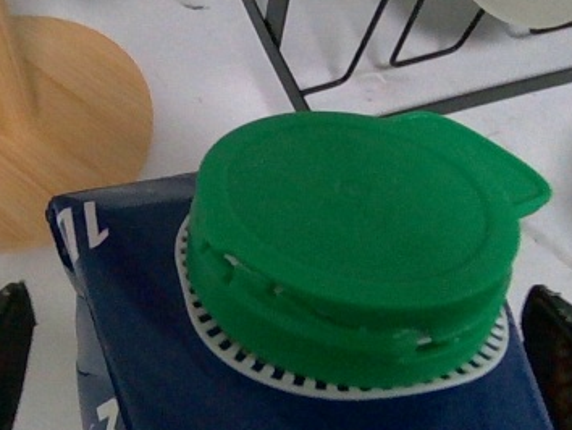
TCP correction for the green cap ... Right: 1 centimetre; up: 3 centimetres
